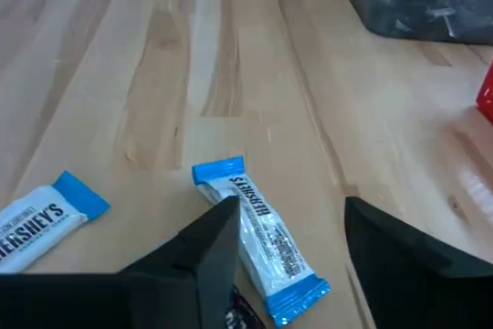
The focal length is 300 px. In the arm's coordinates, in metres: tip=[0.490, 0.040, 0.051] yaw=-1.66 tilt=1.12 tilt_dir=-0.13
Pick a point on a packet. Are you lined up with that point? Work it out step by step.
Packet: pixel (288, 283)
Going straight down, the gripper lands at: (286, 262)
Gap right in the picture ≈ 0.001 m
Gap up in the picture ≈ -0.009 m
Picture right, in the arm's axes = (cos(yaw), sin(yaw)) = (cos(-1.66), sin(-1.66)) = (-0.089, -0.996)
Picture up, in the arm's axes = (-sin(yaw), cos(yaw)) = (0.996, -0.089)
Move = gap right * picture right + gap up * picture up = 0.001 * (-0.089, -0.996) + (-0.009) * (0.996, -0.089) = (-0.009, 0.000) m
Target = tip + move = (0.490, 0.040) + (-0.009, 0.000) = (0.481, 0.040) m
Length of the move = sqrt((-0.009)^2 + 0.000^2) = 0.009 m
Lined up (within 0.02 m)? 0.009 < 0.02, so yes
